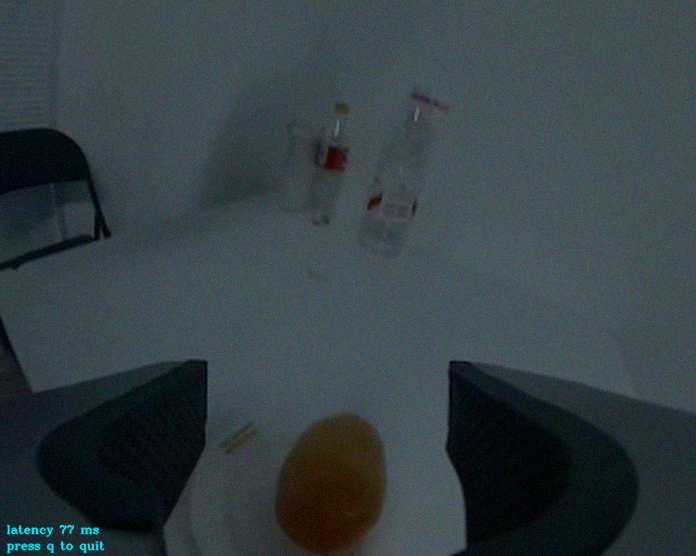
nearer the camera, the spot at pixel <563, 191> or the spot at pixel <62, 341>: The spot at pixel <62, 341>.
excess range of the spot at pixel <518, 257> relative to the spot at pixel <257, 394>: 250 millimetres.
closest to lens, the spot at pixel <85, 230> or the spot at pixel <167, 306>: The spot at pixel <167, 306>.
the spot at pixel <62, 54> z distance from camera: 611 millimetres.
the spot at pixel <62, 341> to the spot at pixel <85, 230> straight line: 948 millimetres.
